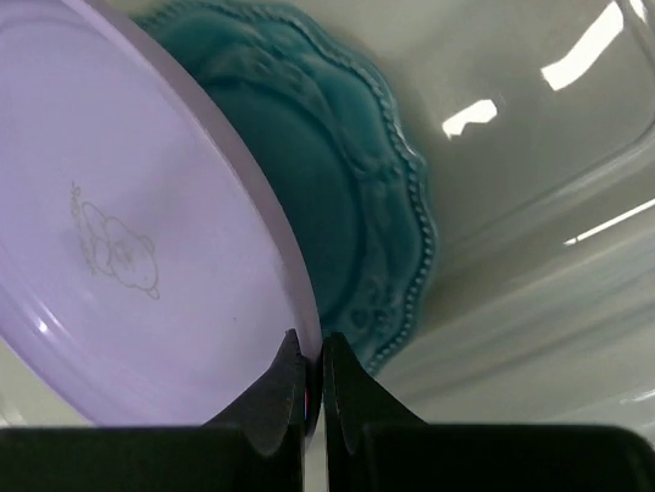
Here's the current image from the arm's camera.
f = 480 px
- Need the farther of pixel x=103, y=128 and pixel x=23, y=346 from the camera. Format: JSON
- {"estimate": "pixel x=23, y=346"}
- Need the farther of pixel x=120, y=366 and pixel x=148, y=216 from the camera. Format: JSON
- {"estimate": "pixel x=120, y=366"}
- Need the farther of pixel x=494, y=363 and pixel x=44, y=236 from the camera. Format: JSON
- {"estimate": "pixel x=494, y=363"}
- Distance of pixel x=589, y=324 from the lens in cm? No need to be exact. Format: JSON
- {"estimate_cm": 22}
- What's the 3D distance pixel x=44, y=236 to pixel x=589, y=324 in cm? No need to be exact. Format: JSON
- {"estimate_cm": 25}
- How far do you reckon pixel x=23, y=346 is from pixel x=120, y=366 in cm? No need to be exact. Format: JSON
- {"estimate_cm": 5}
